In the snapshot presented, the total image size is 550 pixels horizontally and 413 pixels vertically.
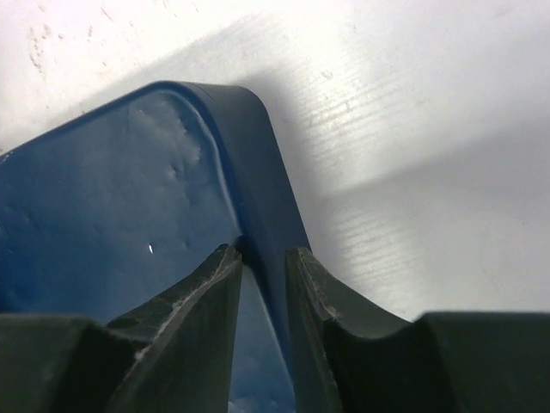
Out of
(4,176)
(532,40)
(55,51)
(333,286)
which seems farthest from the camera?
(55,51)

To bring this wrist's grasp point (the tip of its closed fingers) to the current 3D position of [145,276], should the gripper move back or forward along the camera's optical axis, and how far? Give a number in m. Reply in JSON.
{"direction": "forward", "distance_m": 0.025}

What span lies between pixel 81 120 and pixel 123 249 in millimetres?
61

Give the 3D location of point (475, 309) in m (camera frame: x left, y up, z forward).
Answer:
(-0.101, -0.051, 0.187)

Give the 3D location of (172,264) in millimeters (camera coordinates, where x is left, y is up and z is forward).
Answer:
(46, -26, 167)

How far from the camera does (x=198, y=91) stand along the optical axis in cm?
14.9

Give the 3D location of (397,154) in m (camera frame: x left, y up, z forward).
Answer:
(-0.059, 0.025, 0.181)

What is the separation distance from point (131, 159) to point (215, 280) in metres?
0.09

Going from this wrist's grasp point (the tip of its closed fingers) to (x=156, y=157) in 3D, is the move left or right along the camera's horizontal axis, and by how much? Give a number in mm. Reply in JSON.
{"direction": "left", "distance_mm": 44}

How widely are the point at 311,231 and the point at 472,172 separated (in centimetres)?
8.4

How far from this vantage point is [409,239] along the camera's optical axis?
0.19 meters

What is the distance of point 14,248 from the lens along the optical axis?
201mm

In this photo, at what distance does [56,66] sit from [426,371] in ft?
0.92

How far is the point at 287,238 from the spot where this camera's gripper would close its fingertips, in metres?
0.03

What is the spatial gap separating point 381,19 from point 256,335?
0.15m

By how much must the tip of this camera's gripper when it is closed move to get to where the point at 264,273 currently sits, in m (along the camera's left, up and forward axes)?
(-0.001, -0.009, 0.005)

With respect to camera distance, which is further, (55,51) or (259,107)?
(55,51)

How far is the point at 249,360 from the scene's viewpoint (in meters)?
0.16

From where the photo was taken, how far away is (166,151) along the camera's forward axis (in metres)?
0.15

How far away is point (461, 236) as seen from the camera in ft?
0.59

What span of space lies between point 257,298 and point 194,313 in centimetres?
7.7

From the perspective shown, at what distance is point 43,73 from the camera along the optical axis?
0.802 feet

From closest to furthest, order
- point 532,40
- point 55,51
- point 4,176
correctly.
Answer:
point 532,40 < point 4,176 < point 55,51

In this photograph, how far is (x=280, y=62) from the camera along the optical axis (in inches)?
7.47

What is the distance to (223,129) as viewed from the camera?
0.15 m

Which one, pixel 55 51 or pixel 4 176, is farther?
pixel 55 51
